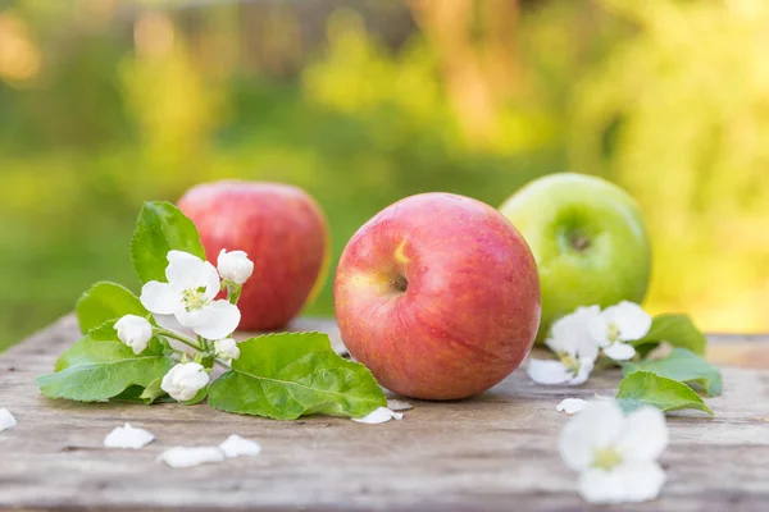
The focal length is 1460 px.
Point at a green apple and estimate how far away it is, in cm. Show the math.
Location: (582, 242)
Edge pixels: (541, 178), (619, 301)
Apparent span = √((619 - 541)² + (301 - 178)²) = 146 px
Physical span ≈ 6.8 cm
Distance from the camera = focal length · physical span / apparent span = 1460 · 6.8 / 146 = 68.0 cm
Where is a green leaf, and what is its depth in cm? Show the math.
Location: (295, 380)
Edge pixels: (219, 376), (378, 385)
Apparent span = √((378 - 219)² + (385 - 376)²) = 159 px
Physical span ≈ 5.9 cm
Distance from the camera = focal length · physical span / apparent span = 1460 · 5.9 / 159 = 54.2 cm
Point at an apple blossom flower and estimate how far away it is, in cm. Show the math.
Location: (615, 452)
Edge pixels: (567, 424), (664, 481)
Apparent span = √((664 - 567)² + (481 - 424)²) = 113 px
Physical span ≈ 3.6 cm
Distance from the camera = focal length · physical span / apparent span = 1460 · 3.6 / 113 = 46.5 cm
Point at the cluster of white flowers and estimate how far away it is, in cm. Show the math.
Location: (191, 314)
Edge pixels: (160, 387), (222, 250)
Apparent span = √((222 - 160)² + (387 - 250)²) = 150 px
Physical span ≈ 5.6 cm
Distance from the camera = focal length · physical span / apparent span = 1460 · 5.6 / 150 = 54.5 cm
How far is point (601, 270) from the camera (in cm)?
67.2
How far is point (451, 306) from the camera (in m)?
0.546
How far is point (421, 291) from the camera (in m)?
0.551
